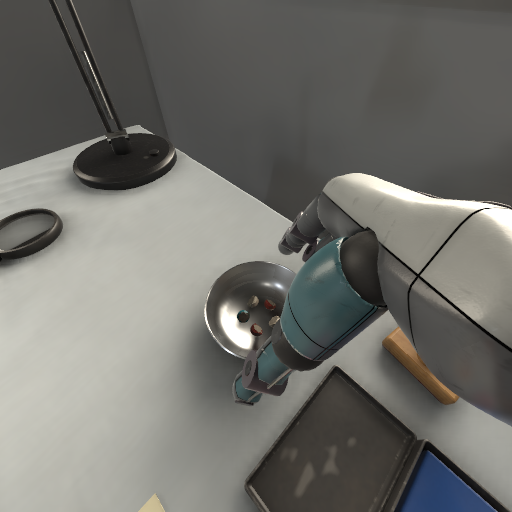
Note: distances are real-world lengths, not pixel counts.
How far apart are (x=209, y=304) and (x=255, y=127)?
1.01 m

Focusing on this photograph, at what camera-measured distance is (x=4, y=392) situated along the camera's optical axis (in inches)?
8.04

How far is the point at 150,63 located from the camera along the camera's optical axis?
52.82 inches

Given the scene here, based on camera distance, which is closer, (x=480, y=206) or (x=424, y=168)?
(x=480, y=206)

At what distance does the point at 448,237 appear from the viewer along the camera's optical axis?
68 mm

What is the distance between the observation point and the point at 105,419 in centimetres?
19.0

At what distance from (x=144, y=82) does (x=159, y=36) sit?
0.30 m

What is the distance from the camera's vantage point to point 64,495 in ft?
0.54

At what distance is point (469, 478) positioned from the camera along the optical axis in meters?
0.16

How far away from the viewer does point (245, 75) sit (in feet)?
3.04

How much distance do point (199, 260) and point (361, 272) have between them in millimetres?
229

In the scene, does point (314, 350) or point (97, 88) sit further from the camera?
point (97, 88)

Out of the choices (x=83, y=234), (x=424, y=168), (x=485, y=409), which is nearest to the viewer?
(x=485, y=409)

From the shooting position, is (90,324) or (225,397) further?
(90,324)

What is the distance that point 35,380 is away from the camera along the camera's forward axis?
0.21m

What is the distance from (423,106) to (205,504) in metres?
0.82

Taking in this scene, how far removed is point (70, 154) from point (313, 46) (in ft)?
2.31

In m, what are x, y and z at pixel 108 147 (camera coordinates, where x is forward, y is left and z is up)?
(0.429, 0.261, 0.192)

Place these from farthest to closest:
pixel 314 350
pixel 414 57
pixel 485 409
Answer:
pixel 414 57
pixel 314 350
pixel 485 409

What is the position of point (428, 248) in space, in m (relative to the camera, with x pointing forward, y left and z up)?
(0.071, -0.050, 0.002)

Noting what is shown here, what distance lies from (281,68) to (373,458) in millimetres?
996

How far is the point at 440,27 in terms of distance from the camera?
1.658 ft

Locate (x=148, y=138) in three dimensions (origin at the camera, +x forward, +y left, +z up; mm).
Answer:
(454, 201, 220)
